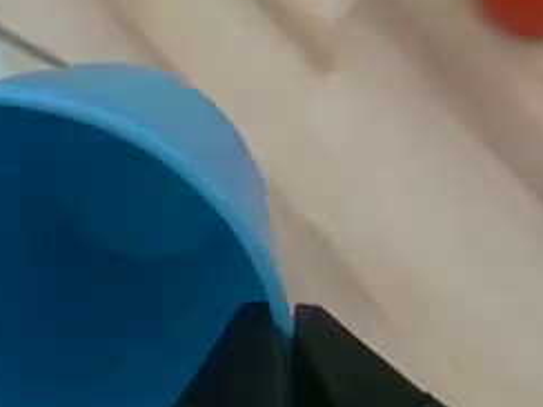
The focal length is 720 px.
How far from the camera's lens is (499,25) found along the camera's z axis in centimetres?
45.5

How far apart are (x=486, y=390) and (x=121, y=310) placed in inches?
12.21

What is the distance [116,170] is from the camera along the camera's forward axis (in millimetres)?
182

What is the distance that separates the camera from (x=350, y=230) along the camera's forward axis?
0.464m

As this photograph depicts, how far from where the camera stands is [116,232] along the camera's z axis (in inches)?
7.57

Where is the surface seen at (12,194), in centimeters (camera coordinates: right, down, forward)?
(-6.2, -0.2, 16.8)

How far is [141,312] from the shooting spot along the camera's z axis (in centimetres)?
18.0

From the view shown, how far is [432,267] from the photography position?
1.468ft

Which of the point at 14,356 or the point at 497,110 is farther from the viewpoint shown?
the point at 497,110

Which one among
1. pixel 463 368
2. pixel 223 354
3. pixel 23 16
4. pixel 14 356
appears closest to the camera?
pixel 223 354

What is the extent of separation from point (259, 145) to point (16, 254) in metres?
0.327

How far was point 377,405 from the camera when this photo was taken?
7.4 centimetres

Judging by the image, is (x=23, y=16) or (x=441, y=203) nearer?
(x=441, y=203)

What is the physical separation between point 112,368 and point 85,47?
41.7cm

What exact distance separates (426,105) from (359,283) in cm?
12.0

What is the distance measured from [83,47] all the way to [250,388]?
50.0 centimetres

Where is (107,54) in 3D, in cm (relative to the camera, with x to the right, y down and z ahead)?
(-12.2, -11.0, 52.9)

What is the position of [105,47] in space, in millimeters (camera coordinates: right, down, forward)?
(-124, -116, 531)

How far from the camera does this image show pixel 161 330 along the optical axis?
6.80 inches

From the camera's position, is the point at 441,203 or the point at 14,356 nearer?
the point at 14,356

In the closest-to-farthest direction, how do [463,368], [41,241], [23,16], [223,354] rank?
[223,354], [41,241], [463,368], [23,16]

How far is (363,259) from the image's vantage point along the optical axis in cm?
45.9

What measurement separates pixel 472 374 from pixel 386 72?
0.195 meters
